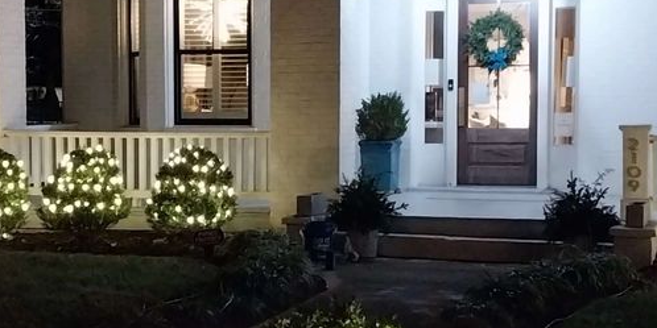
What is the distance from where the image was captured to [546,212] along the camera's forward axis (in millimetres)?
13741

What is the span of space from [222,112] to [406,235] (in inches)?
145

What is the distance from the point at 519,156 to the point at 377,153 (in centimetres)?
197

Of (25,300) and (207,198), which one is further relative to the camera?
(207,198)

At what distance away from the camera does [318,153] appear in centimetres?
1464

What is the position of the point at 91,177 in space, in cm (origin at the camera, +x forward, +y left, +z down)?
(1437, 245, 14)

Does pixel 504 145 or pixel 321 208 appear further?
pixel 504 145

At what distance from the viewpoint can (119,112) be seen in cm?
1807

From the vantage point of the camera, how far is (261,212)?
15083mm

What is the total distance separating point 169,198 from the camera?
1413 cm

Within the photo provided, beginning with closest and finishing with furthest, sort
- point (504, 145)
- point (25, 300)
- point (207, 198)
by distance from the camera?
point (25, 300), point (207, 198), point (504, 145)

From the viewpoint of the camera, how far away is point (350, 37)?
1517 cm

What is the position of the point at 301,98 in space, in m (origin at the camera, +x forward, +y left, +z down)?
(14.66, 0.29, -0.69)

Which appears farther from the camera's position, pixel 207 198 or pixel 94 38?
pixel 94 38

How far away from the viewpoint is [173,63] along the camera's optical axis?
16920mm

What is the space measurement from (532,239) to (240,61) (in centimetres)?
468

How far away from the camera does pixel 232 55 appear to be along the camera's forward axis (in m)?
16.8

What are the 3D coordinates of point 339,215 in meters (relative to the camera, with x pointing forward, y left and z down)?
(13.93, -0.11, 0.51)

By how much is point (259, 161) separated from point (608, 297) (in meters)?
5.04

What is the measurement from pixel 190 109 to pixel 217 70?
1.92 feet

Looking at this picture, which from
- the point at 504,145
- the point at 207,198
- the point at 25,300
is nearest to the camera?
the point at 25,300

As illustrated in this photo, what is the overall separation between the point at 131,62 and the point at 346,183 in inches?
182

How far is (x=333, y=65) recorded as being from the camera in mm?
14495
